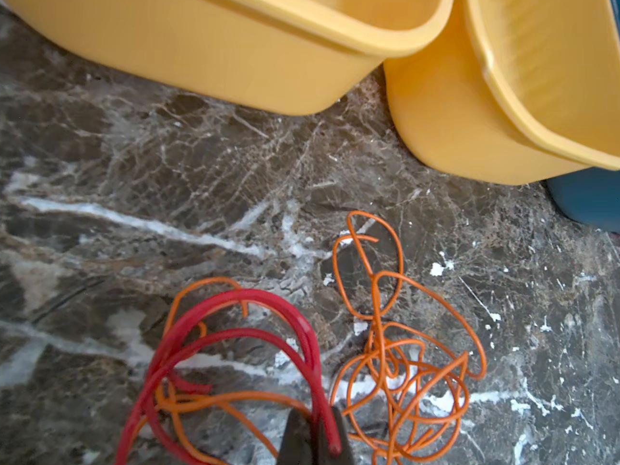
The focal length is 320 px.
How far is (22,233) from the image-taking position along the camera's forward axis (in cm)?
10.1

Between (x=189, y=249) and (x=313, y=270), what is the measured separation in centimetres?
5.4

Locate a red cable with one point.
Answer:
[234, 300]

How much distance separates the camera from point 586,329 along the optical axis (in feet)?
0.83

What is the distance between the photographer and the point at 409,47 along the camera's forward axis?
10.4 centimetres

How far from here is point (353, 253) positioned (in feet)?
0.52

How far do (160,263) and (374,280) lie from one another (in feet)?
0.32

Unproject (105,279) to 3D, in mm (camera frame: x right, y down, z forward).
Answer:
(-69, 15, 109)

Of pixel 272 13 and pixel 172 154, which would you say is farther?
pixel 172 154

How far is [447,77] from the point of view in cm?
14.4

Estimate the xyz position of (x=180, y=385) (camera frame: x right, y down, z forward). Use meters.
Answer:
(-0.045, 0.050, 0.110)

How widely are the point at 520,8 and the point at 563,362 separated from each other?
25.7cm

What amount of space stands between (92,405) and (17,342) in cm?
2.8

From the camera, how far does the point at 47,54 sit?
0.11m

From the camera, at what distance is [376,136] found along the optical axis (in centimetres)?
18.3

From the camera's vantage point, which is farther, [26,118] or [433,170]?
[433,170]

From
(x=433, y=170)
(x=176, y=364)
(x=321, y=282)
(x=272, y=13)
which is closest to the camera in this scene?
(x=272, y=13)

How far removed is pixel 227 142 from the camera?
13.9 cm
